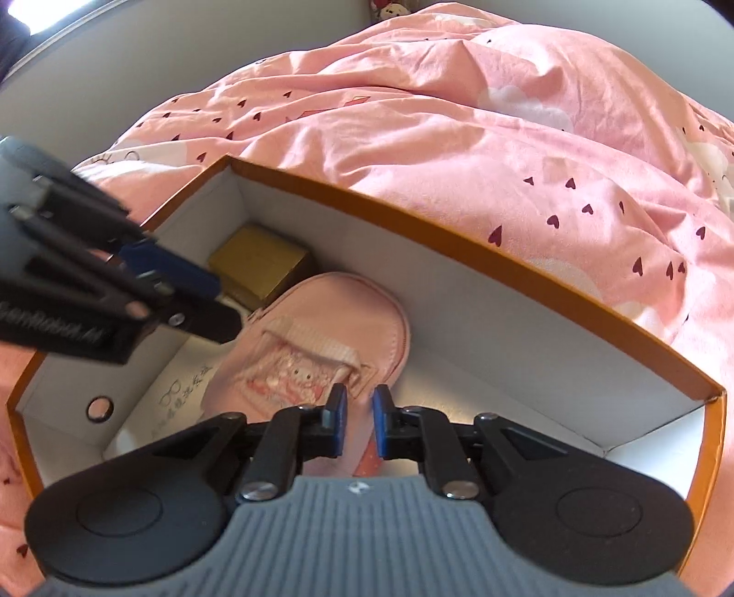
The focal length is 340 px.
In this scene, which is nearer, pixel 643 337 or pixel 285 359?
pixel 643 337

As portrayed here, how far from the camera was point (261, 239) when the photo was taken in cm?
21.8

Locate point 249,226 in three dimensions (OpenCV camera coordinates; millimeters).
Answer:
(-78, -57, 224)

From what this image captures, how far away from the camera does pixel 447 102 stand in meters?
0.373

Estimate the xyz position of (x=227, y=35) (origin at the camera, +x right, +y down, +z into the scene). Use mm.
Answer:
(-552, -1129, 997)

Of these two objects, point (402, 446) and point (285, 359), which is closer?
point (402, 446)

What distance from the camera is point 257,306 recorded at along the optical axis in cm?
20.6

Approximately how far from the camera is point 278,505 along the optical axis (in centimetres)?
5.0

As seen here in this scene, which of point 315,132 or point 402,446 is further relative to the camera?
point 315,132

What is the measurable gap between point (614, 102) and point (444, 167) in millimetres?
269

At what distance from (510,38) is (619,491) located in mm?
566

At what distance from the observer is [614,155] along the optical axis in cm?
26.6

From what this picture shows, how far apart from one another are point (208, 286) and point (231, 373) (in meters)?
0.048

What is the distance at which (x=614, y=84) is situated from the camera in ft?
0.876

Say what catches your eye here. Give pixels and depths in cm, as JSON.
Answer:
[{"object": "white card", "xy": [183, 391], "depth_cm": 20.1}]

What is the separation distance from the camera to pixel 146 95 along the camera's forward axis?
92.1cm

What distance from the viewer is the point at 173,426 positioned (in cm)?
18.9

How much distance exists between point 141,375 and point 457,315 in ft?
0.690
